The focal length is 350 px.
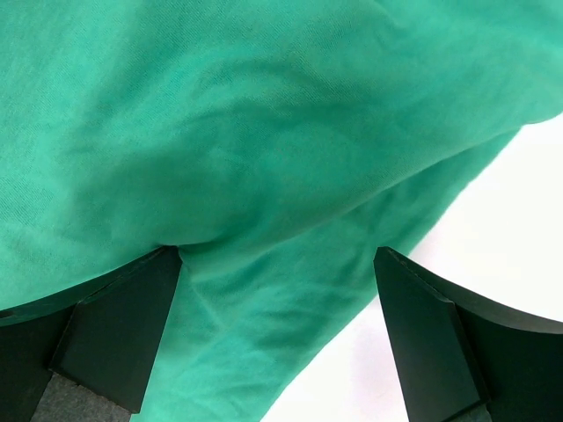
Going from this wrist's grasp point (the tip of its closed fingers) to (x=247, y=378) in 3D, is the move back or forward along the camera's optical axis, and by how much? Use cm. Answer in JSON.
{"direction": "forward", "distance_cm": 2.8}

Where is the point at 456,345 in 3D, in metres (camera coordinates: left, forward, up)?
(-0.037, 0.077, -0.031)

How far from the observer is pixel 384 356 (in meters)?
0.203

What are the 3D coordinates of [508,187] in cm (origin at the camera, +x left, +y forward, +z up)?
(-11.2, 17.5, 1.1)

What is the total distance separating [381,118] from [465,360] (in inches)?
3.68

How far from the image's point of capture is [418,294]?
0.099 meters

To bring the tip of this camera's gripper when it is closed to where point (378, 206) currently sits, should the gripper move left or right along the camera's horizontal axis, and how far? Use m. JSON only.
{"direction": "right", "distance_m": 0.046}

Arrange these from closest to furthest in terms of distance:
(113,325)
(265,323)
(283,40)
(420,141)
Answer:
(113,325) → (283,40) → (420,141) → (265,323)

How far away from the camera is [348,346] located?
0.195m

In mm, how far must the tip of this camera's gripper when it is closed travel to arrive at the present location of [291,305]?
32

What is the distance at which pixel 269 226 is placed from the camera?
143mm

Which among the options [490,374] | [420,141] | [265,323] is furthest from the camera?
[265,323]

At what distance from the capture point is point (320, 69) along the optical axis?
0.124 meters

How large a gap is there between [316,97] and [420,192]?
2.72 inches

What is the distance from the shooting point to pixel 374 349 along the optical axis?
0.654ft

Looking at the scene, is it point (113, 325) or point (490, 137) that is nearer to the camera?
point (113, 325)

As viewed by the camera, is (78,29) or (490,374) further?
(78,29)

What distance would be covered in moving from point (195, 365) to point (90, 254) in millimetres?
77

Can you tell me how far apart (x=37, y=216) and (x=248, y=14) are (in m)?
0.107

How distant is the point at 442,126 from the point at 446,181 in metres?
0.034

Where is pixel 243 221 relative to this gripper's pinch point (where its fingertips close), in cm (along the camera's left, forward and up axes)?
(1.3, -0.7, 1.4)

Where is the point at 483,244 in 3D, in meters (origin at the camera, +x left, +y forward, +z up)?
(-0.105, 0.186, -0.020)

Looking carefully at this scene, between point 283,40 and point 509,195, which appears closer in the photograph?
point 283,40

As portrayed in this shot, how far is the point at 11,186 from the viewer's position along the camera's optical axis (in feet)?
0.411

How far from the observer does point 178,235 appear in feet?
0.455

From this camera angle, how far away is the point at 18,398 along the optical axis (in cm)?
6.5

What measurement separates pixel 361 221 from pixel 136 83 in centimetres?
10.6
